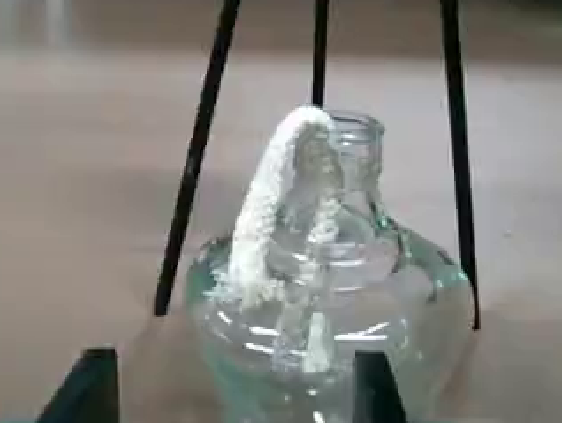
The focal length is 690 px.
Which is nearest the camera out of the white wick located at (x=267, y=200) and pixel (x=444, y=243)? The white wick located at (x=267, y=200).
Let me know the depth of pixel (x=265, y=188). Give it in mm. About 178 millimetres.
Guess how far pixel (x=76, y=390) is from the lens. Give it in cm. About 12.8 centimetres.
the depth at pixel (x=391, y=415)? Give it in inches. About 4.7 inches.
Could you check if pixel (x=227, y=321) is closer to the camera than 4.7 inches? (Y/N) N.
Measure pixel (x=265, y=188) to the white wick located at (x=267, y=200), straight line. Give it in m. About 0.003 metres.
